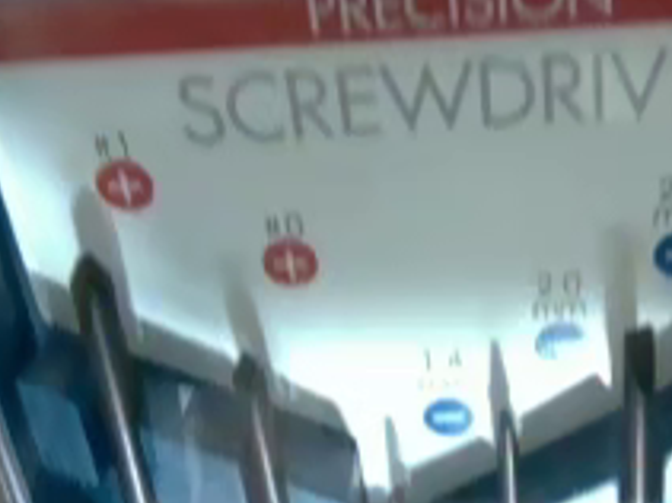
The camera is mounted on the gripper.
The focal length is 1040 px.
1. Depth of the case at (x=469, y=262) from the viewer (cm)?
~7.2 cm
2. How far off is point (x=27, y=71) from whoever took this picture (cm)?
~6.9 cm
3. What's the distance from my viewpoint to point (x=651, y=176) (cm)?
~6.8 cm
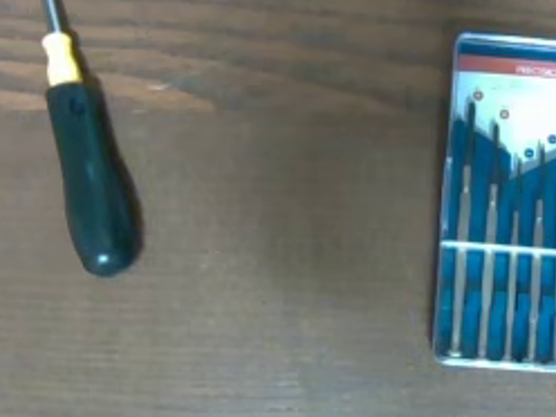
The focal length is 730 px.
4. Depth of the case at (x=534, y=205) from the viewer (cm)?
~27.7 cm
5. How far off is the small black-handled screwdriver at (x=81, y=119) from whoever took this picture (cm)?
~30.0 cm
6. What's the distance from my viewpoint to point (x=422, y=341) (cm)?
~28.0 cm
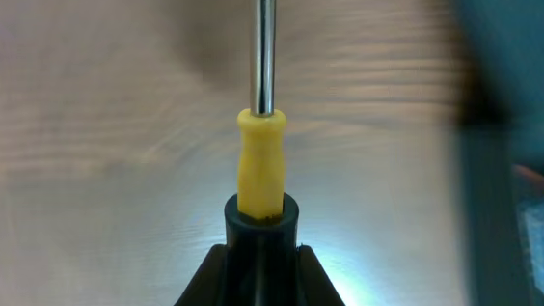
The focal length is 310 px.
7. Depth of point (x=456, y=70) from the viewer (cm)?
~27.4 cm
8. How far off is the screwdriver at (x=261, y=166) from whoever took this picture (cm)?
~7.9 cm
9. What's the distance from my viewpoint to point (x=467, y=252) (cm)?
~27.7 cm
